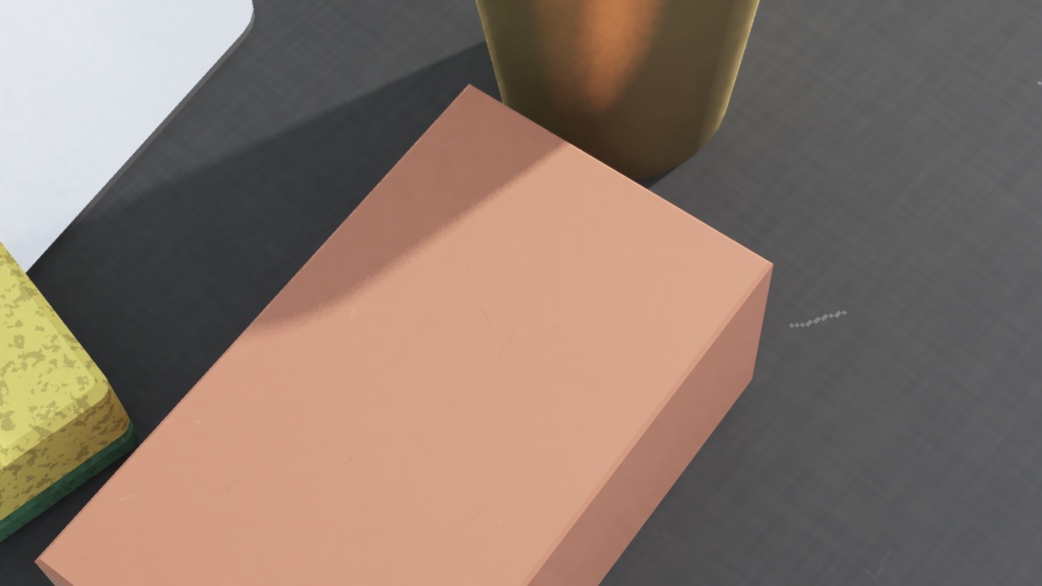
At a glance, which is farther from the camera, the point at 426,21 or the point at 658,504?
the point at 426,21

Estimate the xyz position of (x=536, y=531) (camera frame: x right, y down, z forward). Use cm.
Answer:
(0.2, 3.8, 27.1)

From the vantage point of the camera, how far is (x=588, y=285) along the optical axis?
0.29 m

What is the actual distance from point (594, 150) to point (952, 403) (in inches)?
3.46

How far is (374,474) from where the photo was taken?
27.6 cm

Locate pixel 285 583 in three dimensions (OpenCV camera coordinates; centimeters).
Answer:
(-3.8, 4.6, 26.8)

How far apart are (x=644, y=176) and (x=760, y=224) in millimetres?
27

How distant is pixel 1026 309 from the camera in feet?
1.11

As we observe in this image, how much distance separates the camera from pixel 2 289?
319 millimetres

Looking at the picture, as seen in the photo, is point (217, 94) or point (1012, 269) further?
point (217, 94)

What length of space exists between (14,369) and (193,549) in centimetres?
6.3

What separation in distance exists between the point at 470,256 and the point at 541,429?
3.6cm

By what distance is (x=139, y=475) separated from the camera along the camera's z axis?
27.8 centimetres

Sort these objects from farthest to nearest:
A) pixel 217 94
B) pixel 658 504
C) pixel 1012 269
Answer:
1. pixel 217 94
2. pixel 1012 269
3. pixel 658 504

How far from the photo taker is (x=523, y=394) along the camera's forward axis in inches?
11.12

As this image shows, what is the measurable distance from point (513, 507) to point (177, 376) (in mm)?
98

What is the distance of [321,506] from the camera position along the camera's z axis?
27.4 cm

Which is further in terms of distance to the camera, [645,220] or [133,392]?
[133,392]

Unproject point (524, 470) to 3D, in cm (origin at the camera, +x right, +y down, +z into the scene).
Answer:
(0.1, 2.9, 27.6)

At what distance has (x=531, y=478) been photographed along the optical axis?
27.5 cm

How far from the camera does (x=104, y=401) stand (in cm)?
31.0

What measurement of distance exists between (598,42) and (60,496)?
13.4 centimetres

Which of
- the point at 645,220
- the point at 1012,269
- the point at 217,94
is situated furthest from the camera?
the point at 217,94
